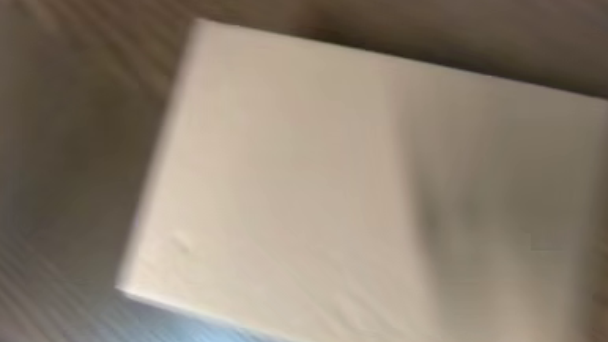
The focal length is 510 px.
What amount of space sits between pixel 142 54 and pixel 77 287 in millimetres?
167

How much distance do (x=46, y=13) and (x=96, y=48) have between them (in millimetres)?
51

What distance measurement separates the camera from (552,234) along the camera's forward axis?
205 millimetres

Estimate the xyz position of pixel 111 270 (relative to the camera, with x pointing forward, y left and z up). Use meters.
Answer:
(0.347, 0.129, -0.067)

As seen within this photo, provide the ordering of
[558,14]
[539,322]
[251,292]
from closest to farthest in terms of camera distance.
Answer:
[539,322] < [251,292] < [558,14]

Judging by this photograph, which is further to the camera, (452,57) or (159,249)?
(452,57)

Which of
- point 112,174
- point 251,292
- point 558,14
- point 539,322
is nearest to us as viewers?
point 539,322

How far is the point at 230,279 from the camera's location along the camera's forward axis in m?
0.226

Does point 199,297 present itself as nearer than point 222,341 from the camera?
Yes

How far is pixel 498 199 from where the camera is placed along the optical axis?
0.212m

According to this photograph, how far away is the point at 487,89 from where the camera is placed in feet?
0.731

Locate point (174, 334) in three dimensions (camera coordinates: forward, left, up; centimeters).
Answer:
(33.1, 8.4, -10.7)

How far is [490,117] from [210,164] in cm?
12.7

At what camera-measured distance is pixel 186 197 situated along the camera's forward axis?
23.7 centimetres

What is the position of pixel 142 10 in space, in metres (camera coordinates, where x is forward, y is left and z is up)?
(0.379, 0.114, 0.114)

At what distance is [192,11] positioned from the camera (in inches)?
14.62

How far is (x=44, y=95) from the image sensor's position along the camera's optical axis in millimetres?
380

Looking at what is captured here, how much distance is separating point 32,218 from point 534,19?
36.3cm

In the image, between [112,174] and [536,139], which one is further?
[112,174]

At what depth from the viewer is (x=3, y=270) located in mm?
361

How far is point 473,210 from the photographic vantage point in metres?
0.212

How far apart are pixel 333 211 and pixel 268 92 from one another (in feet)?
0.208

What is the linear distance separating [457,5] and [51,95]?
0.949 ft
